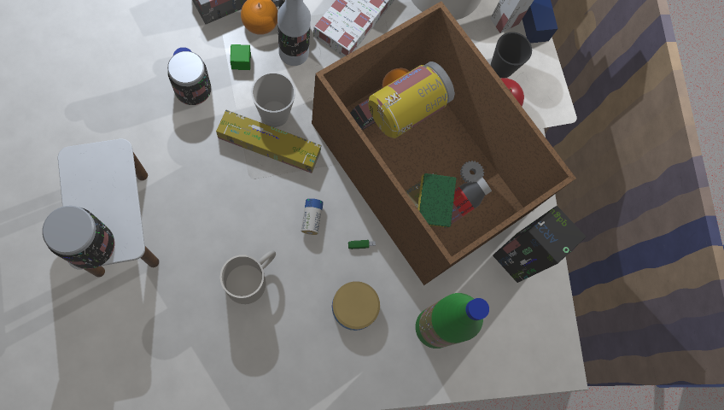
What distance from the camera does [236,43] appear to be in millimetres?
1362

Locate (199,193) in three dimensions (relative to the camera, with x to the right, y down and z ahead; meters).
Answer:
(-0.303, -0.021, 1.276)

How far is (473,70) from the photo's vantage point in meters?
1.200

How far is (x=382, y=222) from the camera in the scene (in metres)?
1.284

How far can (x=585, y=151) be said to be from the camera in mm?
1703

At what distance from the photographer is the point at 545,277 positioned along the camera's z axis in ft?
4.267

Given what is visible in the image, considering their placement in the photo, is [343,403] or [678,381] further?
[678,381]

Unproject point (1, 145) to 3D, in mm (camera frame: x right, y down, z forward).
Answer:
(-665, -109, 1262)

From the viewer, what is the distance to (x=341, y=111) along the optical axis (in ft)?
3.662

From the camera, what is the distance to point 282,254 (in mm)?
1261

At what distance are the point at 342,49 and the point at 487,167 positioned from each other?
14.52 inches

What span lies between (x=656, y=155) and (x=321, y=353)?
0.778m

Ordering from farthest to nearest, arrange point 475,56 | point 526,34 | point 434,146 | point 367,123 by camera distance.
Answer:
point 526,34
point 434,146
point 367,123
point 475,56

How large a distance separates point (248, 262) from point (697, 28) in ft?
5.939

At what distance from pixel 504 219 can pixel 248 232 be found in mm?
487

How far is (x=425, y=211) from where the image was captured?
3.820 feet

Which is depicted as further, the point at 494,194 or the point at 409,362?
the point at 494,194

